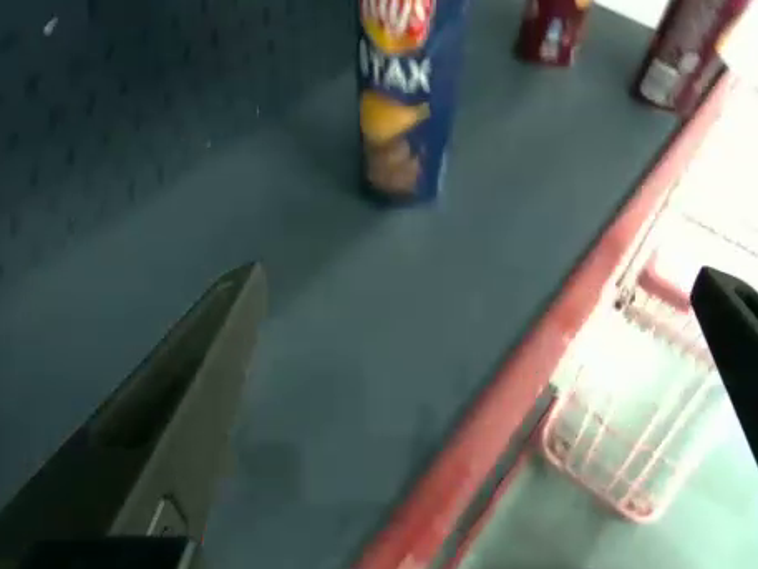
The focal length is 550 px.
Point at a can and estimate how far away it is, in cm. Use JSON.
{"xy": [412, 30], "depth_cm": 30.1}
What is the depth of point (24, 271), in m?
0.364
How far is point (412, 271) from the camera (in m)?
0.396
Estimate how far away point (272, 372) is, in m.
0.344
